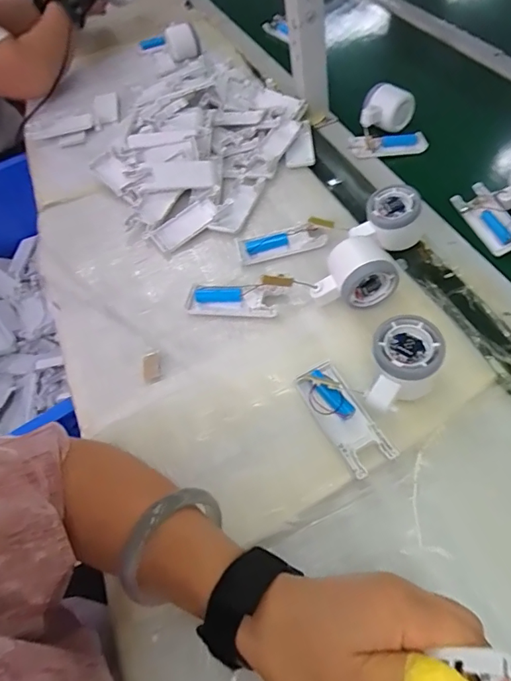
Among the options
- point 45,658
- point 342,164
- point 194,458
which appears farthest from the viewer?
point 342,164

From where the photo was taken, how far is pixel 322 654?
233 millimetres

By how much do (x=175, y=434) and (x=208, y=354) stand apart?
84mm

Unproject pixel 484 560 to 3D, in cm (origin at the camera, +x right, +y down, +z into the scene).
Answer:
(16.5, 15.7, 33.7)

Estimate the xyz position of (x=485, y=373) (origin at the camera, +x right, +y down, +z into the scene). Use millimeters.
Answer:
(208, 30, 406)

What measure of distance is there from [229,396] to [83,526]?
0.514ft

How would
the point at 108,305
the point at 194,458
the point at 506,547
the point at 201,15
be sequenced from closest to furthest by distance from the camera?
the point at 506,547, the point at 194,458, the point at 108,305, the point at 201,15

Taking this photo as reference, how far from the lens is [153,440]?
42.0 centimetres

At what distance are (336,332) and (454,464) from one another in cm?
15.4

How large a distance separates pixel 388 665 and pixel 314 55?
2.240ft

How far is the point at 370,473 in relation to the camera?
0.380m

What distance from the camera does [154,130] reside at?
629 mm

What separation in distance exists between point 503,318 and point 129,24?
987 mm

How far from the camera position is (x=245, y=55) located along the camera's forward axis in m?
0.809

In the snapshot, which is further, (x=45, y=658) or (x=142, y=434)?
(x=142, y=434)

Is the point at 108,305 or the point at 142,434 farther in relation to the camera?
the point at 108,305

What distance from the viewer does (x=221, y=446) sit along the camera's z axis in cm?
40.9

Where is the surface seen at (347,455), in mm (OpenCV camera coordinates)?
(75, 91, 377)

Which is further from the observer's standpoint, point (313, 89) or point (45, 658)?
point (313, 89)

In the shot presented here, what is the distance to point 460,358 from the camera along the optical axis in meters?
0.414

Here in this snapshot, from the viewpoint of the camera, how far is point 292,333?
45.4cm

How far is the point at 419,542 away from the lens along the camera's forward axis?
35.1 cm

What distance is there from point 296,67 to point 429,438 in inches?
22.16
